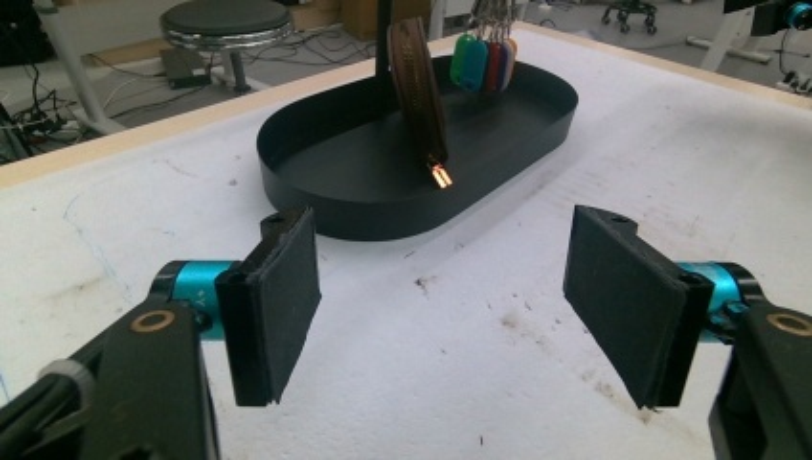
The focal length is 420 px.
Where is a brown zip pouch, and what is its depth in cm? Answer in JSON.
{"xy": [410, 56], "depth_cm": 27.6}
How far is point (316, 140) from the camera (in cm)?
33.5
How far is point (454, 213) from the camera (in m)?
0.271
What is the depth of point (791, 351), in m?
0.060
